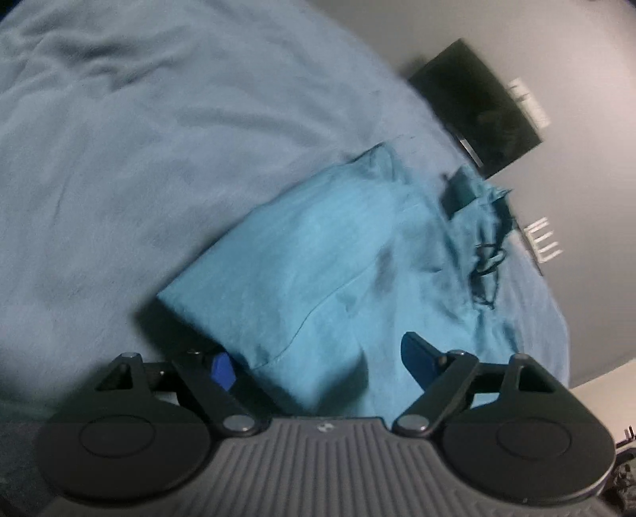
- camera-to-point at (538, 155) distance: 1.458m
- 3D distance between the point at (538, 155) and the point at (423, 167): 1.605m
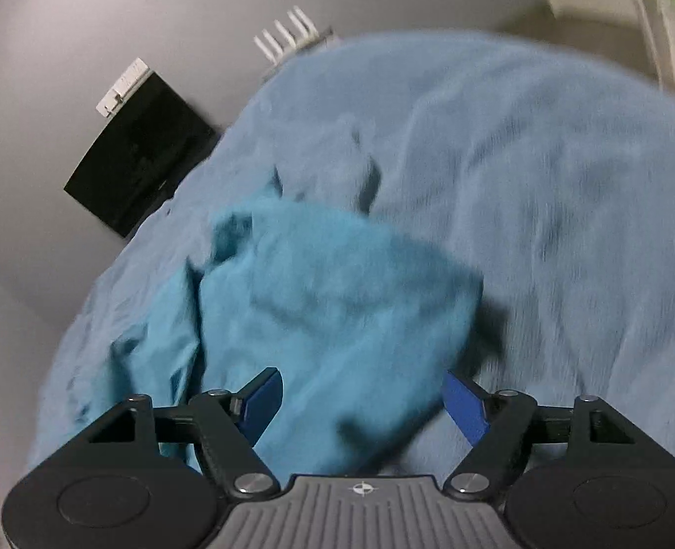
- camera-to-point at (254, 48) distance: 1.610m
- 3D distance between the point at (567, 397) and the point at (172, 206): 0.990m
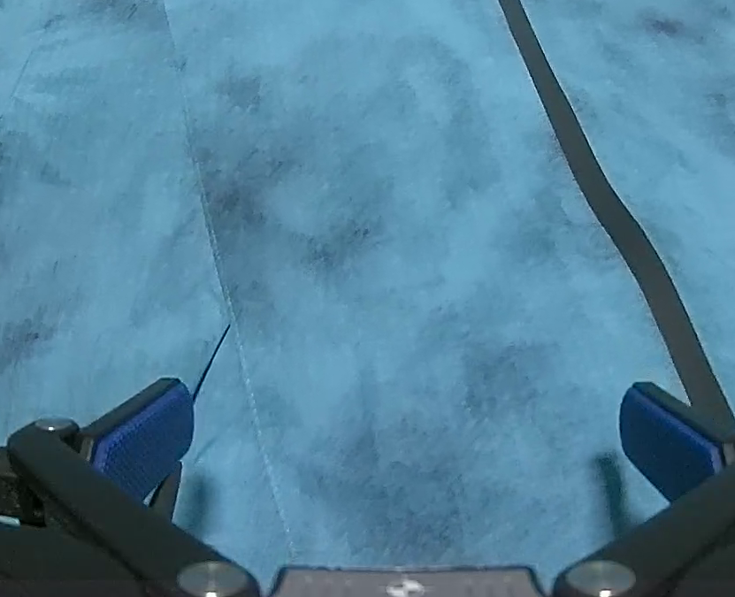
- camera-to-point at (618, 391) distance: 0.197m
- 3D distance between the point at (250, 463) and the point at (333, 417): 0.029m
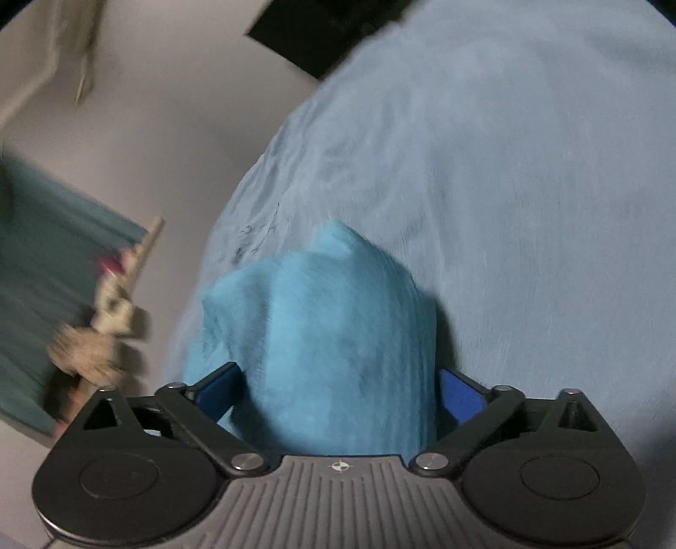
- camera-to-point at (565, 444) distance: 0.052m
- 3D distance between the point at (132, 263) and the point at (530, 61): 1.998m
